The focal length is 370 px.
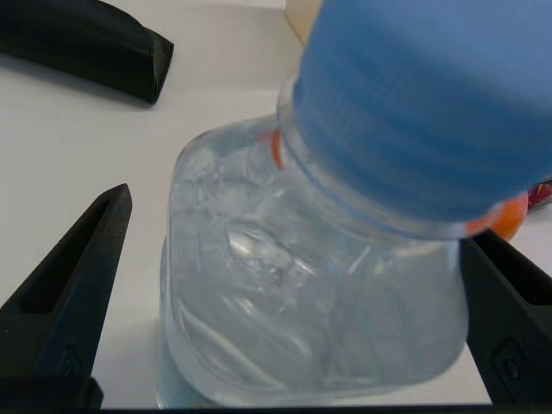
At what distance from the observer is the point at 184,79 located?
0.915 ft

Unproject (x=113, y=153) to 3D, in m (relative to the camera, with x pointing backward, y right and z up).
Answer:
(-0.222, -0.100, 0.033)

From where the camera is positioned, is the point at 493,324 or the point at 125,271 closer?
the point at 493,324

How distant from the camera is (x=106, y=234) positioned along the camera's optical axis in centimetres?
9.2

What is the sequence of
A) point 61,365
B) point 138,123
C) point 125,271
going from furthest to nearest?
point 138,123 > point 125,271 > point 61,365

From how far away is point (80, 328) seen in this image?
7.5 cm

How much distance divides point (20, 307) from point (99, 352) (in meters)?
0.105

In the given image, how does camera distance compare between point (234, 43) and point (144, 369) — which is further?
point (234, 43)

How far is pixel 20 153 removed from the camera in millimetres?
202

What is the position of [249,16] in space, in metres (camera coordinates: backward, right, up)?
(-0.359, -0.026, 0.184)

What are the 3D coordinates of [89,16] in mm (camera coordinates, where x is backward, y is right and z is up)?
(-230, -120, 122)

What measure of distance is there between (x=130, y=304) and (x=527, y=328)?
15.8cm

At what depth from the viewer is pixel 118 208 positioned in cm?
10.4

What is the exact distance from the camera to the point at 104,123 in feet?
0.764

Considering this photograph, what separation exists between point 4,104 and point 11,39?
0.044 metres

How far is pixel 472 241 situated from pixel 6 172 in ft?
0.730

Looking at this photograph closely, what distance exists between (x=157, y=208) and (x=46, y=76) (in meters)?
0.129

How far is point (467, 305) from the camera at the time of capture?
0.096m

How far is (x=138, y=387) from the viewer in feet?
0.511

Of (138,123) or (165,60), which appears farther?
(165,60)

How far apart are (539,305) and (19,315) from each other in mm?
106

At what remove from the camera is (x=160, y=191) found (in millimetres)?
216

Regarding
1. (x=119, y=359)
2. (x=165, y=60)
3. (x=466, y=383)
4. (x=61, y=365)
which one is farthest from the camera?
(x=165, y=60)
